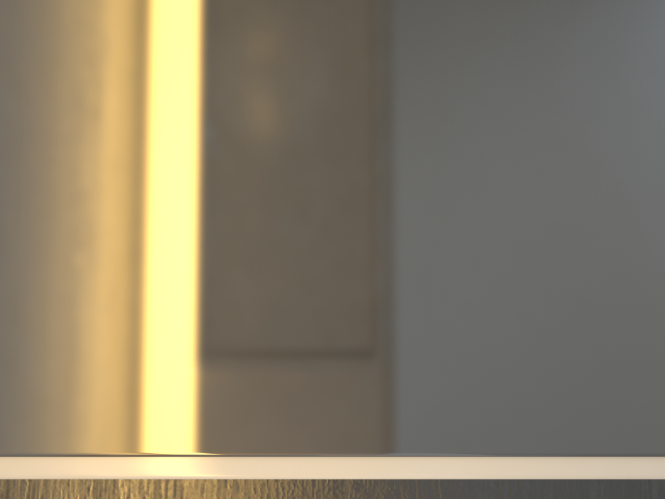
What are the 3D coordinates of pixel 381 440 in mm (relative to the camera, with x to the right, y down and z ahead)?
(20, 77, 246)

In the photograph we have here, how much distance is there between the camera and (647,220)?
246 mm

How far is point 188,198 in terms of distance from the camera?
25 cm

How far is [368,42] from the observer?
246 mm

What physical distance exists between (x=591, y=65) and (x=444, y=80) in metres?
0.06

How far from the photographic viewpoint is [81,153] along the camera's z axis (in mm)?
246

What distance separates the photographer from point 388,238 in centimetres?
25

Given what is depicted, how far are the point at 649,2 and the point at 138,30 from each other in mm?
216

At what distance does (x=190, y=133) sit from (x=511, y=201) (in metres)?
0.14

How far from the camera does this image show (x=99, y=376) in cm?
25

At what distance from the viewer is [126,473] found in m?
0.25

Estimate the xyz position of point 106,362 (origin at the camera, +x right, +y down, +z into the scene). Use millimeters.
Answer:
(-92, 46, 245)

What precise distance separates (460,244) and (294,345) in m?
0.08

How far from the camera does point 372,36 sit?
9.7 inches

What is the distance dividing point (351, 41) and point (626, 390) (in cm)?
18

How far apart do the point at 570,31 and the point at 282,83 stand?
0.12m

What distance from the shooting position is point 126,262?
25 cm

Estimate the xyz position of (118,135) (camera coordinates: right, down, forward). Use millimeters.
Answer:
(-89, -47, 246)
